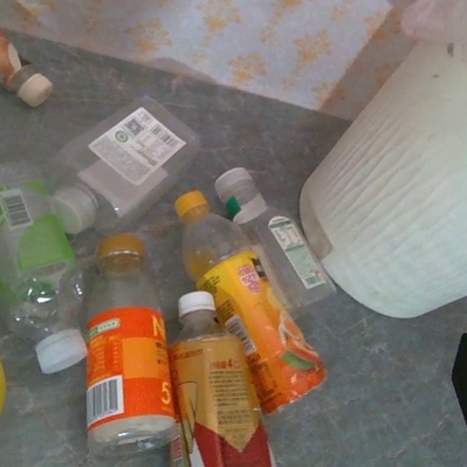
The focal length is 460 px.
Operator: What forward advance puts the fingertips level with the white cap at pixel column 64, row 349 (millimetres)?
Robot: 163 mm
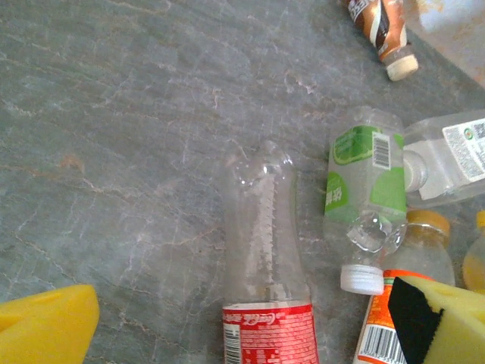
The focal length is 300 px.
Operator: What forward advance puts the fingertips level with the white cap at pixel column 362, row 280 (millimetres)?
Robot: 105 mm
